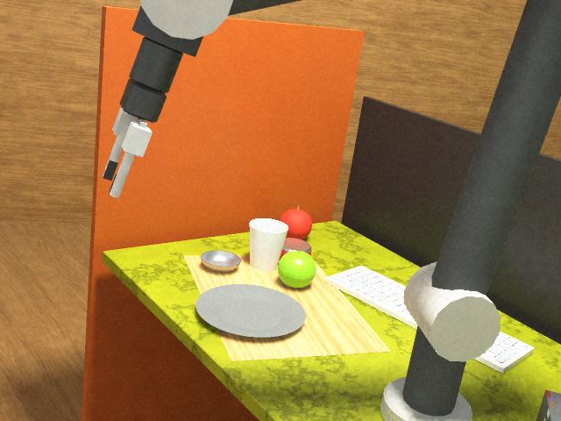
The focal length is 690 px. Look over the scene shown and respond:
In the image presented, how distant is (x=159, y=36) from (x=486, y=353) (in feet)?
2.812

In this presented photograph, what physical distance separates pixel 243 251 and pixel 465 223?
2.501 feet

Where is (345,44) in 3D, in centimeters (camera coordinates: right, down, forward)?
(16.8, -42.8, 176.4)

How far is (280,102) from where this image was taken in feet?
5.595

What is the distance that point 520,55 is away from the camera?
0.886 m

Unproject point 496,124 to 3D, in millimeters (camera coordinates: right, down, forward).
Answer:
(289, -116, 914)

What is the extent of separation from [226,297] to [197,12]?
0.713 m

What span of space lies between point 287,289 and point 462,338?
1.789ft

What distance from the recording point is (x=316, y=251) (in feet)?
5.550

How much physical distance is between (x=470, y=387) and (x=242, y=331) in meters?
0.415

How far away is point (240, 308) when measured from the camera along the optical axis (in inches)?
53.00

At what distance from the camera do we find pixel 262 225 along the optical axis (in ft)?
5.154

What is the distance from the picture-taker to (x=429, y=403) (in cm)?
103.2

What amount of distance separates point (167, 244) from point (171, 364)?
371 mm

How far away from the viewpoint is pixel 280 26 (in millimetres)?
1628

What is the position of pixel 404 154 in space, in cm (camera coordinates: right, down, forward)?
(31.5, -14.2, 174.0)

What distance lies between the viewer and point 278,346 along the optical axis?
1235 mm

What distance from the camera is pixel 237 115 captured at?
1642 millimetres
